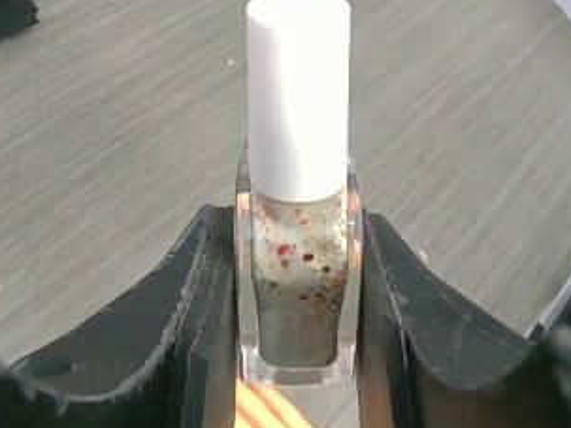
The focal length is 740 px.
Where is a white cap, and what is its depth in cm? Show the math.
Position in the image: (296, 25)
Edge pixels: (249, 95), (347, 95)
Size in pixels = 347 − 249 = 98 px
True size ≈ 1.5 cm
Distance from the camera = focal length × true size ÷ size in pixels = 740 × 1.5 ÷ 98 = 11.3 cm
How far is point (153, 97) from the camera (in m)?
0.485
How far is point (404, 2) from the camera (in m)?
0.643
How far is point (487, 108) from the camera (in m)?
0.630
